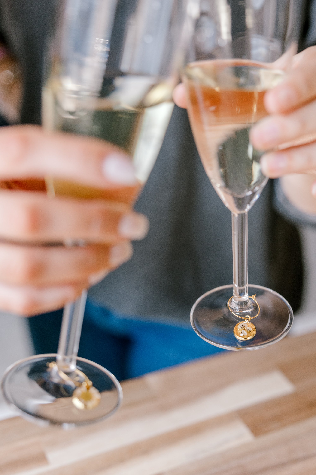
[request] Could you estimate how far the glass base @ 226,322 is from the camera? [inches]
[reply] Close to 15.7in.
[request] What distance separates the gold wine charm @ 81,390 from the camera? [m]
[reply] Looks like 0.400m.
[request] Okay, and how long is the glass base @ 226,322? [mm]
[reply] Best guess, 61mm.
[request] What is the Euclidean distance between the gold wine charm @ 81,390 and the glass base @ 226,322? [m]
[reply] About 0.096m, straight-line.
